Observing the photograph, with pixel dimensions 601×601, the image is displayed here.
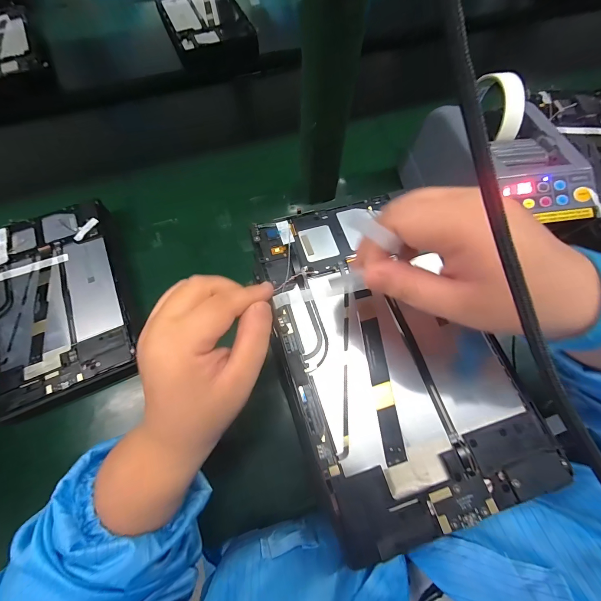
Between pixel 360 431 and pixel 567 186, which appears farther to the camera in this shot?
pixel 567 186

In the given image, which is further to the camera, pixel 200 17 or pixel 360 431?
pixel 200 17

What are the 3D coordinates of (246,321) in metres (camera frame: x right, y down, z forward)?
(-0.033, 0.013, 0.180)

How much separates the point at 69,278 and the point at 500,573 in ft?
1.519

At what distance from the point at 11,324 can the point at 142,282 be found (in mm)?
143

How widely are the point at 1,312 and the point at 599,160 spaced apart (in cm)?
72.9

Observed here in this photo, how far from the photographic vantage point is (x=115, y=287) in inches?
13.75

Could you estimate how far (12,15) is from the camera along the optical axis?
0.586 meters

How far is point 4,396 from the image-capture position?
0.976 ft

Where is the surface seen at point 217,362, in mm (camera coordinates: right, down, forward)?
(-48, 36, 170)

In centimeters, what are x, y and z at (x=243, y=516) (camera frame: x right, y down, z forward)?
(-5.4, 20.4, 27.9)

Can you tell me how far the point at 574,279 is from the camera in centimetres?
14.5

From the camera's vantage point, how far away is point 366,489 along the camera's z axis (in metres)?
0.176

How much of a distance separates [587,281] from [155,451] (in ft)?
0.819

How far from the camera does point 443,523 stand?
0.168 metres

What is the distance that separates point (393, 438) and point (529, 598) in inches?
3.61

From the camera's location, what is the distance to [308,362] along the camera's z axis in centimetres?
20.4

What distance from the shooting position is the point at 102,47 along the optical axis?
88.9cm

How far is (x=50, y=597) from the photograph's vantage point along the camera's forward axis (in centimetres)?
16.8

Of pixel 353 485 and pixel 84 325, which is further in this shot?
pixel 84 325

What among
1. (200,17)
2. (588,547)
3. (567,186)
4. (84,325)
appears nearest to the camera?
(588,547)

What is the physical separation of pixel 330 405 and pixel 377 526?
2.72 inches

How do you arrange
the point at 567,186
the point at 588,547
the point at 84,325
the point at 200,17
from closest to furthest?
1. the point at 588,547
2. the point at 567,186
3. the point at 84,325
4. the point at 200,17
